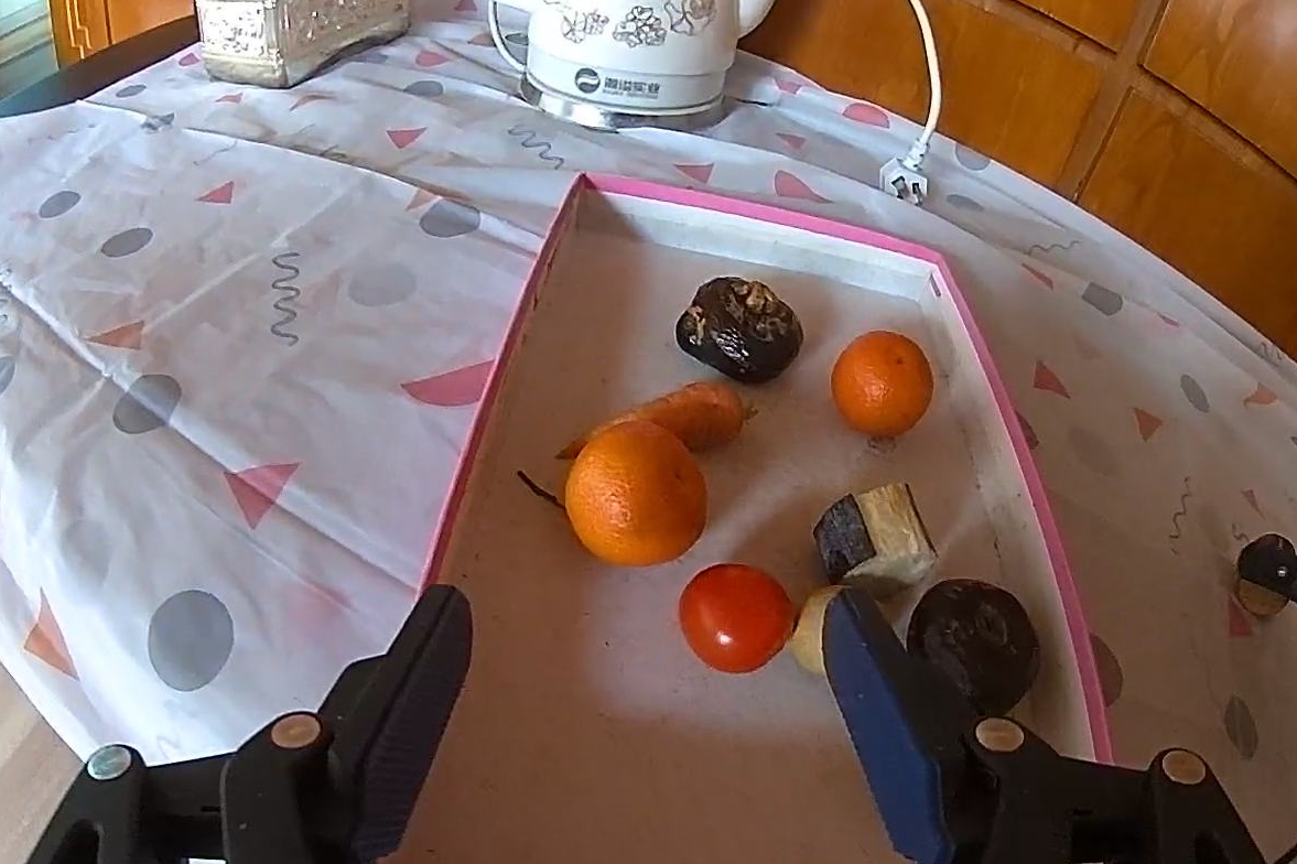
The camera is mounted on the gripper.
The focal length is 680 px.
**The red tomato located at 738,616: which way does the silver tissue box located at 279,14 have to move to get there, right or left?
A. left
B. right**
B.

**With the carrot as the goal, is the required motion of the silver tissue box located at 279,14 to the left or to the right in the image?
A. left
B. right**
B.

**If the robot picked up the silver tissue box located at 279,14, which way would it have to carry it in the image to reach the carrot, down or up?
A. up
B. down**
B.

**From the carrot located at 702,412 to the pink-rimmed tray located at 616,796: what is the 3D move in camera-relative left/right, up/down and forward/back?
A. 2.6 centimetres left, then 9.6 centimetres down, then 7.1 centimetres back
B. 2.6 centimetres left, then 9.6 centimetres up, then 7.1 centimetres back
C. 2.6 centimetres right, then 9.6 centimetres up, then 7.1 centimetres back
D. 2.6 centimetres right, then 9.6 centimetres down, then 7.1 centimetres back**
A.

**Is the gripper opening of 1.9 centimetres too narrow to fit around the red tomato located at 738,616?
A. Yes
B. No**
A.

